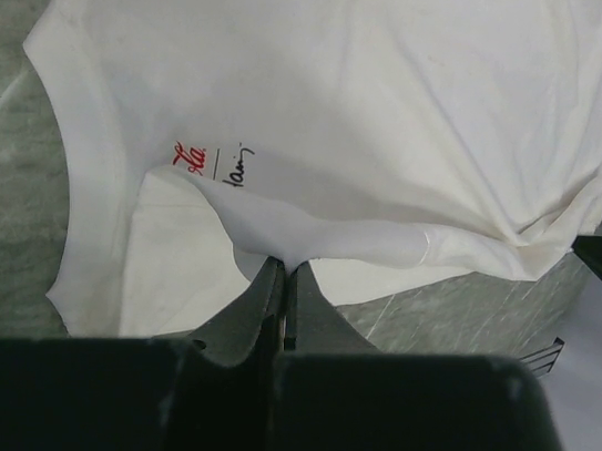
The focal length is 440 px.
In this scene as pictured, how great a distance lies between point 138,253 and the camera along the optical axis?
11.29 inches

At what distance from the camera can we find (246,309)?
0.316 feet

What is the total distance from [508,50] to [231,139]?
260mm

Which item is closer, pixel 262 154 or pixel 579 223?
pixel 262 154

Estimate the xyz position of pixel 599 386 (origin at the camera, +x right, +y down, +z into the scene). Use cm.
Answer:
(52.2, 28.1, 74.8)

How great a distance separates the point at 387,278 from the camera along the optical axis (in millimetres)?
427

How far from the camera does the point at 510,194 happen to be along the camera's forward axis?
474 millimetres

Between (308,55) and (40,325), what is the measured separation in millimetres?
244

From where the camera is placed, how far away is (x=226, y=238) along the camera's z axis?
0.317 metres

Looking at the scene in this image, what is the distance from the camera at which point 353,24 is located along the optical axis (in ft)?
0.933

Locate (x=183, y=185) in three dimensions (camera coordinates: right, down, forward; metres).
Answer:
(-0.075, -0.026, 0.279)

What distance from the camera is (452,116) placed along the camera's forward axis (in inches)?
14.64

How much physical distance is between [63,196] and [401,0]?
0.252 m

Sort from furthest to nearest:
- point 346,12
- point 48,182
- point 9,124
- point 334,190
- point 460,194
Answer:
point 460,194, point 334,190, point 346,12, point 48,182, point 9,124

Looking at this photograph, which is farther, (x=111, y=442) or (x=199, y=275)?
(x=199, y=275)

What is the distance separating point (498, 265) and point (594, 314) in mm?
408

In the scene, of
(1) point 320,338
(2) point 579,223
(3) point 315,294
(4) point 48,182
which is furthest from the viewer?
(2) point 579,223

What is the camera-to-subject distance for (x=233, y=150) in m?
0.286

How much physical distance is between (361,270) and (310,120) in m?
0.159

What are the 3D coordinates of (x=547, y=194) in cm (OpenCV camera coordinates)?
(29.7, -3.7, 51.4)

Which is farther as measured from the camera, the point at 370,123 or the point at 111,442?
the point at 370,123

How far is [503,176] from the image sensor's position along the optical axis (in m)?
0.452

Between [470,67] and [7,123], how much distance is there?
1.084 feet
